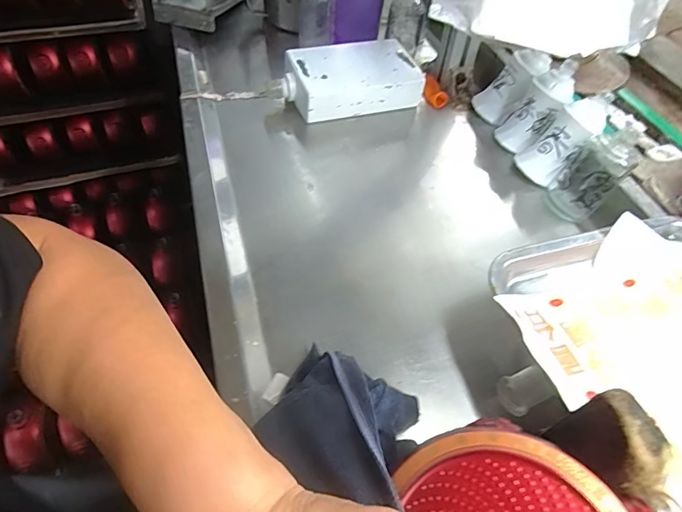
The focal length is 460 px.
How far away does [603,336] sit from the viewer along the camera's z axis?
0.379m

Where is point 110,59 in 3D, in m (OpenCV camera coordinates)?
(-0.471, -0.400, 0.932)

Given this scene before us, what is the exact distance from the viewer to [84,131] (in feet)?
3.466

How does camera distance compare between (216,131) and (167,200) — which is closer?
(216,131)

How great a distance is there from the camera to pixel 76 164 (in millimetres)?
1111

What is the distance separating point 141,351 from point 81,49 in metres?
0.894

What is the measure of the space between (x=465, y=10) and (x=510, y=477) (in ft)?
1.407

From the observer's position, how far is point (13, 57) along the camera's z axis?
87.8 centimetres

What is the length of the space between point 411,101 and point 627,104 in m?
0.337

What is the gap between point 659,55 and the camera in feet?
2.440

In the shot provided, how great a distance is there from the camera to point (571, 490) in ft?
0.712

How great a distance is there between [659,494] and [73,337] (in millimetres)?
311

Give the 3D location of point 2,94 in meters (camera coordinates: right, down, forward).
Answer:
(-0.686, -0.327, 0.923)

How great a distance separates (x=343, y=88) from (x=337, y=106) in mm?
24

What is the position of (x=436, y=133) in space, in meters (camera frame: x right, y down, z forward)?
(0.152, -0.196, 0.730)

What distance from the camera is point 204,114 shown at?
2.056ft

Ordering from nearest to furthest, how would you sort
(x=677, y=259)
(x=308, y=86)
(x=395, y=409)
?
(x=395, y=409) → (x=677, y=259) → (x=308, y=86)

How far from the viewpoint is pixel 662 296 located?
410 millimetres

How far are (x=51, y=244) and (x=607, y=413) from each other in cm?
32.2

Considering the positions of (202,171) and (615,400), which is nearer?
(615,400)

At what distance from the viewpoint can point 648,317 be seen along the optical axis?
39.6 cm

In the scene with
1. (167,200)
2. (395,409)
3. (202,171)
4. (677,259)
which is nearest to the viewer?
(395,409)

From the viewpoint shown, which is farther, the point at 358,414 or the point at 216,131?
the point at 216,131
